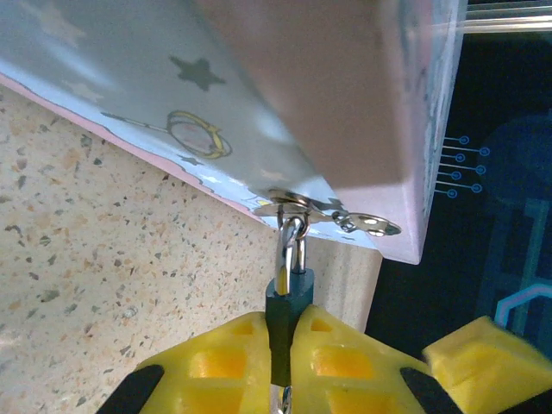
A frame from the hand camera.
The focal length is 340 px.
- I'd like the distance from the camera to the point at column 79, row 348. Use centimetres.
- Roughly 9.8 centimetres from the viewpoint.
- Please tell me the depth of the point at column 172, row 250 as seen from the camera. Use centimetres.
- Estimated at 12.5 centimetres.
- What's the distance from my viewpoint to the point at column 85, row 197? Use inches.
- Estimated at 3.6 inches.
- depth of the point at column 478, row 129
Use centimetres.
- I'd estimate 65.6 centimetres.
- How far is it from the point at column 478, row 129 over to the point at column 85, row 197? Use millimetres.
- Around 739 millimetres, point to point.
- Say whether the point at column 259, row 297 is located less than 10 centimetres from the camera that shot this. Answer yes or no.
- no
